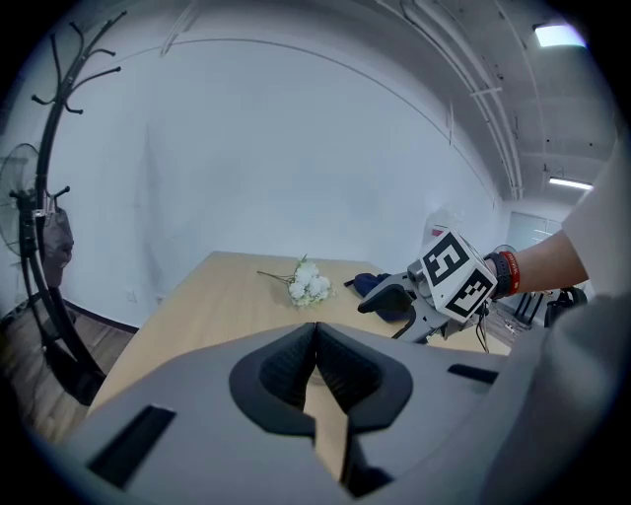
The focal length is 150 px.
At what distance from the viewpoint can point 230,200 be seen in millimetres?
743

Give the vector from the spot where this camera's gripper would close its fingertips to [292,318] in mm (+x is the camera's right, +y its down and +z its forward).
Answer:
(-72, 129, 267)

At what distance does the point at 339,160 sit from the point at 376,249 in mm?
709

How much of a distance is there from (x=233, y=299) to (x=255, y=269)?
0.794ft

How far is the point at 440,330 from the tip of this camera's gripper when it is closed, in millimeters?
181

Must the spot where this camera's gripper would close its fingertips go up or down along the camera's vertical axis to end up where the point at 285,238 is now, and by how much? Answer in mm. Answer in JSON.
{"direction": "up", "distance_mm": 126}

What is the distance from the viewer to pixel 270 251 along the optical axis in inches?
34.71

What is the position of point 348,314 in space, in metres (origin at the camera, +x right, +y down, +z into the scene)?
(0.100, 0.197, 0.434)

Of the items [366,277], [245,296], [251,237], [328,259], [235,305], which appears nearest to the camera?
[235,305]

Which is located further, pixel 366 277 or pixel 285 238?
pixel 285 238

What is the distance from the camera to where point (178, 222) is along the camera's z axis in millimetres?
676

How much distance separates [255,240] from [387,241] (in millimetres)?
997

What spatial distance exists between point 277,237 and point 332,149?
656 millimetres

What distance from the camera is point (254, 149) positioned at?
71.0 cm

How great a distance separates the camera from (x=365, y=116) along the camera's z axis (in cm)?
83.8

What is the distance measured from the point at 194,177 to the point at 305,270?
82.1cm

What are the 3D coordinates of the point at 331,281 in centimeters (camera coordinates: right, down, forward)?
(7.0, 14.0, 65.6)

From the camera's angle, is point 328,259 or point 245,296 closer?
point 245,296

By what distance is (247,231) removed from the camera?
2.674 ft

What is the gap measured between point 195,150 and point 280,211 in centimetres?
61.8

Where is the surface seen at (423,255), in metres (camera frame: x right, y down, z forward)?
(0.152, 0.008, 0.185)

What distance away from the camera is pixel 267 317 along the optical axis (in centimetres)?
36.4

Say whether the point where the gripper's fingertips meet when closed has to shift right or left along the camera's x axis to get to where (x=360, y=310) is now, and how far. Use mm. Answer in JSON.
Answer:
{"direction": "right", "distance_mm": 74}

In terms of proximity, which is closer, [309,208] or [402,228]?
[309,208]

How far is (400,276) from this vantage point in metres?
0.241

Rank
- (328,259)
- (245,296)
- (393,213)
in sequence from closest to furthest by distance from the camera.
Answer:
(245,296) < (328,259) < (393,213)

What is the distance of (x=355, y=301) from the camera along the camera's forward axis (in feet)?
1.696
